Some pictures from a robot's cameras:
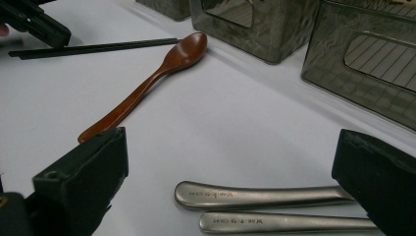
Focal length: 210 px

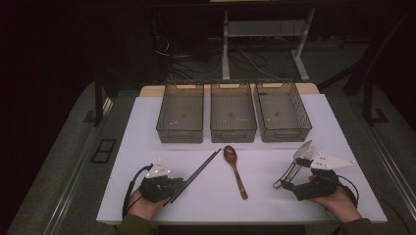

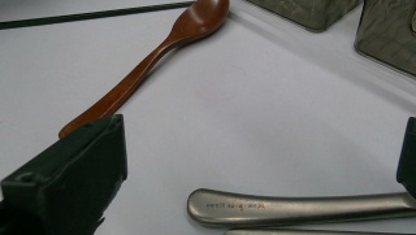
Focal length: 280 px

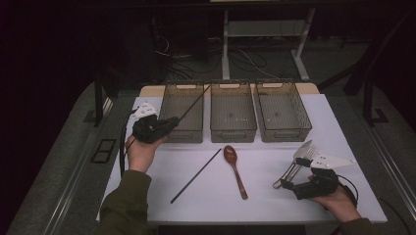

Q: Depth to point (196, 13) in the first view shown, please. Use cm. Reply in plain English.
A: In camera coordinates, point (196, 13) in the first view shown has a depth of 28.6cm.
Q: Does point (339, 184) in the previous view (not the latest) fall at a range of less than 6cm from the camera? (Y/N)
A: N
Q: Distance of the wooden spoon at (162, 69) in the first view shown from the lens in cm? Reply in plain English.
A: The range from the camera to the wooden spoon at (162, 69) in the first view shown is 23.7cm.
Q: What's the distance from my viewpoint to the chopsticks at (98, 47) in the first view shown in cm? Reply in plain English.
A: Relative to the camera, the chopsticks at (98, 47) in the first view shown sits at a depth of 29.7cm.
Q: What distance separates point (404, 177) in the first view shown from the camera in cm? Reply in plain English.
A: Point (404, 177) in the first view shown appears at a camera distance of 6.3cm.
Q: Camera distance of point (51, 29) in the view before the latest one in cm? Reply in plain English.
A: The camera sees point (51, 29) in the view before the latest one at a depth of 29.9cm.
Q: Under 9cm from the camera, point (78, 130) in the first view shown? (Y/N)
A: N
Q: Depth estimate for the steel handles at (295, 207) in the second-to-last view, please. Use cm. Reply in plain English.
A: The distance from the camera to the steel handles at (295, 207) in the second-to-last view is 14.1cm.
